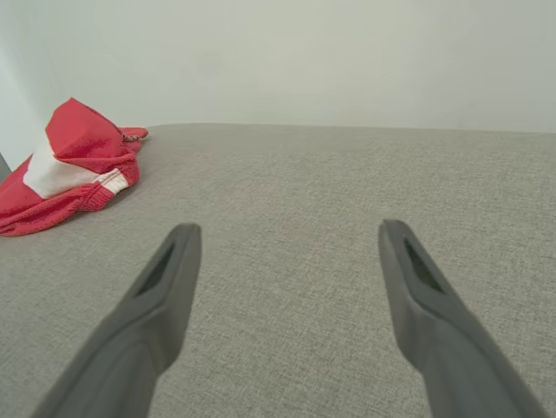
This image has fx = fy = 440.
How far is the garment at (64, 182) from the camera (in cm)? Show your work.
Actual size ≈ 12.9 cm
Endpoints: (18, 235), (114, 125)
Size in pixels = √((114 - 18)² + (235 - 125)²) = 146 px
Depth = focal length · actual size / size in pixels = 440 · 12.9 / 146 = 38.9 cm
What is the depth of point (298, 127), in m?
0.476
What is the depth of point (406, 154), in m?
0.362
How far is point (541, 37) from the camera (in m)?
0.483
